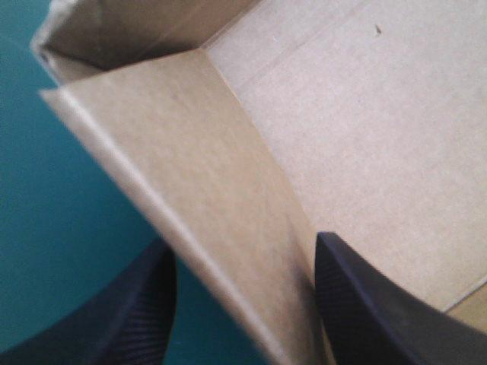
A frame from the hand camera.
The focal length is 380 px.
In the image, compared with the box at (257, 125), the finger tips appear lower.
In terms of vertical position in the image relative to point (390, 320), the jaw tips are further up.
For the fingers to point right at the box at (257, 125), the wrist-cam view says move up.
